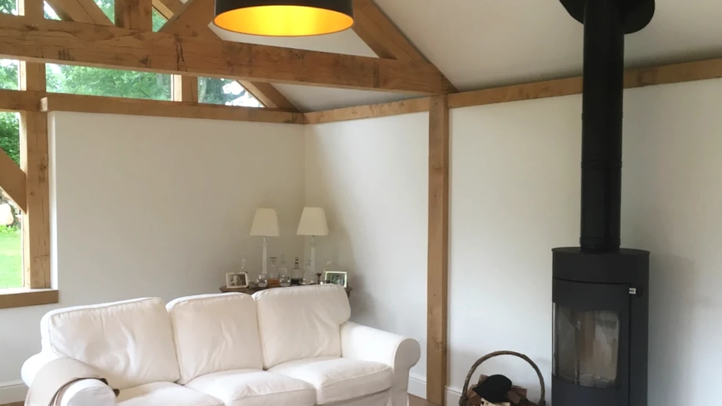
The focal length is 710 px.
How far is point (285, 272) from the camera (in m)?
5.758
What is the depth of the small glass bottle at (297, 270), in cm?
604.1
